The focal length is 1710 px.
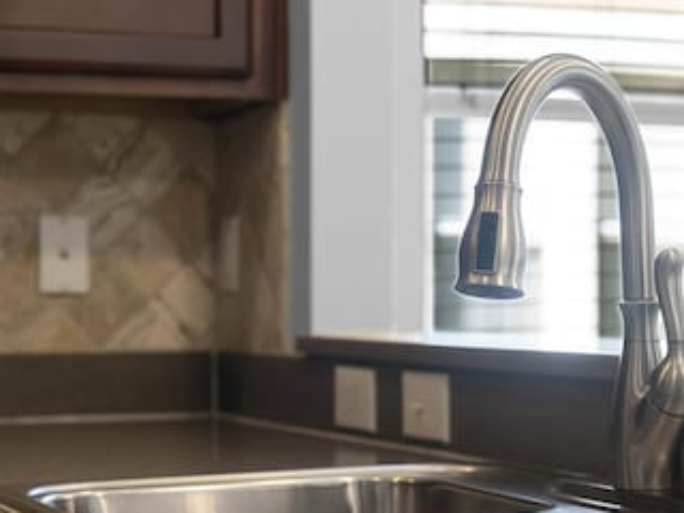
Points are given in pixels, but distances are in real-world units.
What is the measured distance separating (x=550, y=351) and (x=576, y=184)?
42.3 inches

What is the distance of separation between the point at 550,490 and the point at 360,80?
1.05 meters

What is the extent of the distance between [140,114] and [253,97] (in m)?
0.35

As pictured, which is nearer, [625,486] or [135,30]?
[625,486]

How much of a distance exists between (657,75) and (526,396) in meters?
1.17

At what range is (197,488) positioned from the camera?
1922 mm

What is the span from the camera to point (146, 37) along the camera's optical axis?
263cm

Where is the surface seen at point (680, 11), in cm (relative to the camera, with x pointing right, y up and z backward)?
(59, 43, -300)

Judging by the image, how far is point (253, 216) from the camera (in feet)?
9.30

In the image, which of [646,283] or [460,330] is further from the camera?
[460,330]

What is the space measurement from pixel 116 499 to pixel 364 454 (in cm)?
44

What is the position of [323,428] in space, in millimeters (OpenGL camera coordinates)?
(-27, -258, -2566)

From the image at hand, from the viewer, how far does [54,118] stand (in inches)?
115

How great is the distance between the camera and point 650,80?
299 cm

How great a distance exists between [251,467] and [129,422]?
87 centimetres

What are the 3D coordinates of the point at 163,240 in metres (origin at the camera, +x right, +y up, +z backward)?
(-0.31, 0.03, -3.00)

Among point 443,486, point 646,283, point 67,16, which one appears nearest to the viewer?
point 646,283

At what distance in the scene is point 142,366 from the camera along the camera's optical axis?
2.96 meters

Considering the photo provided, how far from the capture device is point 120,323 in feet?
9.72

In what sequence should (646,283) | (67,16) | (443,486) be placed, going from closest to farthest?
(646,283)
(443,486)
(67,16)

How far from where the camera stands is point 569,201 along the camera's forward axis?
9.65 feet

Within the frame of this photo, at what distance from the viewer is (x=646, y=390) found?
5.11 feet
